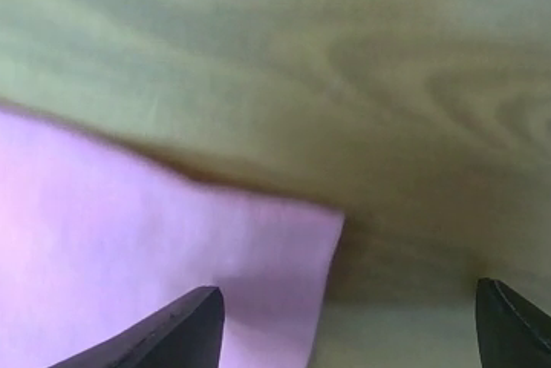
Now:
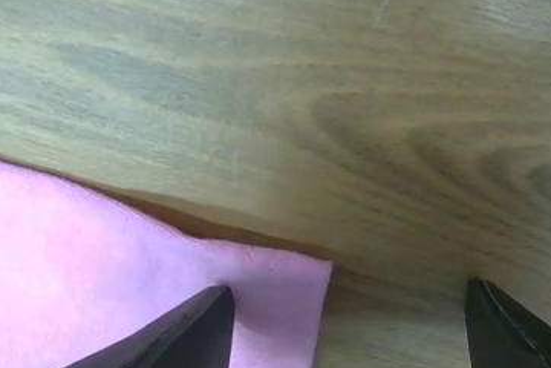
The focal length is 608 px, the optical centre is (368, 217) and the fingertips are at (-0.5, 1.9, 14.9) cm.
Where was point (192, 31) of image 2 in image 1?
out of view
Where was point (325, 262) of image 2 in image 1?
[336, 218]
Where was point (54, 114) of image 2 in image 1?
[54, 52]
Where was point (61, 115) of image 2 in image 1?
[63, 54]
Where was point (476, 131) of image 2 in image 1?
[494, 79]
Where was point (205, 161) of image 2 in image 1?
[214, 105]
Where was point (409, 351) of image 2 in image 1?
[418, 309]
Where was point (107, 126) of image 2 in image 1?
[111, 66]
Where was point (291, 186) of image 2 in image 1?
[302, 132]
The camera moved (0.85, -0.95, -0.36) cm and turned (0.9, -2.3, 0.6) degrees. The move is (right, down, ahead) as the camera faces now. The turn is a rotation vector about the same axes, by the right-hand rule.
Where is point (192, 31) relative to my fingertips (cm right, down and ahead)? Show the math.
In image 1: out of view, so can't triangulate
Estimated depth: about 13.0 cm
Right of the camera = (x - centre x) * depth / focal length = (192 - 368) * 13.0 / 608 = -3.8 cm
Down from the camera = (y - centre y) * depth / focal length = (31 - 217) * 13.0 / 608 = -4.0 cm
From the fingertips = (right, down, depth) - fingertips = (-3.8, -4.0, 13.0) - (-0.5, 1.9, 14.9) = (-3.3, -5.9, -1.9) cm
Between the fingers? no
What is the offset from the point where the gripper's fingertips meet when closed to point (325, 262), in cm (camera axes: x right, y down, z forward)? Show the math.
In image 1: (336, 218)
Lens distortion: small
With the camera's turn undone = (336, 218) rotated by (-0.9, 2.3, -0.6) degrees = (360, 228)
Parallax in x = 360 - 325 = 35 px
Pixels from centre = 360 - 368 = -8 px
Depth = (focal length * move right - pixels from centre * move ahead) / parallax = (608 * 0.85 - (-8) * (-0.36)) / 35 = (516.8 - 2.88) / 35 = 513.92 / 35 = 14.7 cm
Right of the camera = (x - centre x) * depth / focal length = (325 - 368) * 14.7 / 608 = -1.0 cm
Down from the camera = (y - centre y) * depth / focal length = (262 - 217) * 14.7 / 608 = 1.1 cm
From the fingertips = (right, down, depth) - fingertips = (-1.0, 1.1, 14.7) - (-0.5, 1.9, 14.9) = (-0.5, -0.8, -0.2) cm
Between the fingers? yes
